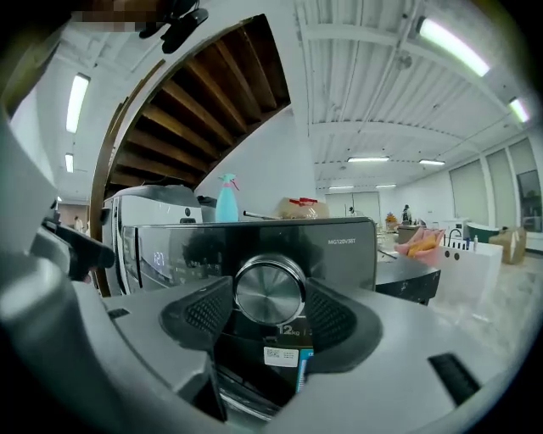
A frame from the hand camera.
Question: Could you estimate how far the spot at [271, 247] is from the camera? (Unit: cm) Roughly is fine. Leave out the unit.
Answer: 11

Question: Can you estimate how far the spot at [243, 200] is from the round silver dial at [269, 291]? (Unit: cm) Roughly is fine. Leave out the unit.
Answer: 174

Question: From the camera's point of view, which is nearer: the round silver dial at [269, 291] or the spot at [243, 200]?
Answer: round silver dial at [269, 291]

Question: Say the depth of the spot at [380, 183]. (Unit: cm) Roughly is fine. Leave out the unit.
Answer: 456

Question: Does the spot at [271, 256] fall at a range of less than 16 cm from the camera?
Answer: yes

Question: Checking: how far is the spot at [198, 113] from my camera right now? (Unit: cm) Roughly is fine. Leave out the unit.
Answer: 102

